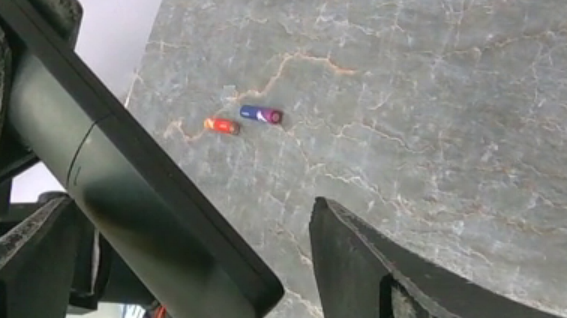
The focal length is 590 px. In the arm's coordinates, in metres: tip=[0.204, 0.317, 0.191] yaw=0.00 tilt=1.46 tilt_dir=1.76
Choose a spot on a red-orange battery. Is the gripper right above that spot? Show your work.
Red-orange battery: pixel (221, 125)
Spot straight below the gripper: (191, 212)
Gap right in the image ~ -0.233 m, ignoring height (the point only appears right of the landing spot because of the viewpoint)
Gap up in the image ~ 0.180 m
Image right, in the arm's axes = (cos(yaw), sin(yaw)) = (cos(0.00), sin(0.00)) = (1.000, 0.000)
Image up, in the arm's axes = (-sin(yaw), cos(yaw)) = (0.000, 1.000)
Move = gap right * image right + gap up * image up = -0.233 * (1.000, 0.000) + 0.180 * (0.000, 1.000) = (-0.233, 0.180) m
Goal = tip + move = (0.204, 0.317) + (-0.233, 0.180) = (-0.029, 0.497) m
Distance to move = sqrt((-0.233)**2 + 0.180**2) = 0.294 m
Lined up (within 0.02 m)? 0.294 >= 0.02, so no
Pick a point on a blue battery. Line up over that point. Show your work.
Blue battery: pixel (267, 116)
Spot straight below the gripper: (191, 212)
Gap right in the image ~ -0.172 m, ignoring height (the point only appears right of the landing spot because of the viewpoint)
Gap up in the image ~ 0.159 m
Image right, in the arm's axes = (cos(yaw), sin(yaw)) = (cos(0.00), sin(0.00)) = (1.000, 0.000)
Image up, in the arm's axes = (-sin(yaw), cos(yaw)) = (0.000, 1.000)
Move = gap right * image right + gap up * image up = -0.172 * (1.000, 0.000) + 0.159 * (0.000, 1.000) = (-0.172, 0.159) m
Goal = tip + move = (0.204, 0.317) + (-0.172, 0.159) = (0.032, 0.476) m
Distance to move = sqrt((-0.172)**2 + 0.159**2) = 0.234 m
Already lined up (within 0.02 m)? 0.234 >= 0.02, so no
